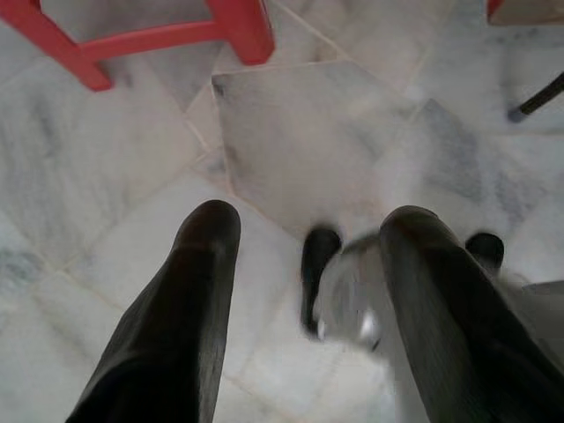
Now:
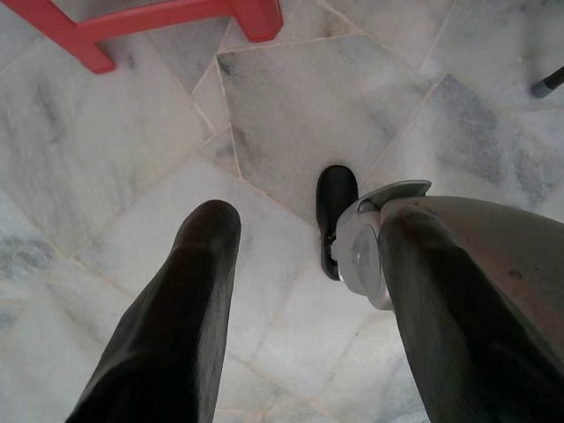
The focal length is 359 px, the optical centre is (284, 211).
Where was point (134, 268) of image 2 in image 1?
[123, 282]
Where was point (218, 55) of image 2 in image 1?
[213, 77]
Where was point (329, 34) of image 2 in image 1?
[318, 59]
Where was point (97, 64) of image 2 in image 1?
[95, 83]
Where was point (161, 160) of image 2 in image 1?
[154, 176]
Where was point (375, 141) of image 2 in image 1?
[362, 161]
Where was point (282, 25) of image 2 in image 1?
[274, 49]
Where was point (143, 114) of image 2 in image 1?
[138, 130]
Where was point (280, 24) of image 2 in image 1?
[272, 48]
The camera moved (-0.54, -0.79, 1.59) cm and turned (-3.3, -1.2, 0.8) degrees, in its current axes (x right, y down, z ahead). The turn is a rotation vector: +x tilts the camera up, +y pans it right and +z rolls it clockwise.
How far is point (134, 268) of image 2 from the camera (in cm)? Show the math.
Match in image 1: (123, 282)
Lens distortion: small
With the camera's turn undone = (123, 282) rotated by (3.3, 1.2, -0.8) degrees = (134, 262)
Disparity in y = 262 - 268 = -6 px, too small to triangulate
Depth: about 66.4 cm
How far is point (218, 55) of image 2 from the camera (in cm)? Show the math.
Match in image 1: (213, 77)
Lens distortion: small
With the camera's turn undone = (213, 77) rotated by (3.3, 1.2, -0.8) degrees = (217, 54)
Disparity in x = 217 - 218 = -1 px, too small to triangulate
Depth: about 60.7 cm
